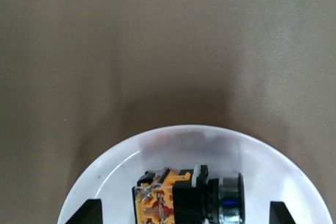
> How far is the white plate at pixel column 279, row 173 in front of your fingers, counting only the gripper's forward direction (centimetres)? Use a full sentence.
The along-axis distance from the fingertips to the white plate at pixel column 279, row 173 works out to 2.0 cm.
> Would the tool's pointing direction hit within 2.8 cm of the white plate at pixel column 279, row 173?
No
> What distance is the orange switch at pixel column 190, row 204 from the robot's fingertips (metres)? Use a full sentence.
The gap between the jaw tips and the orange switch at pixel column 190, row 204 is about 0.005 m.
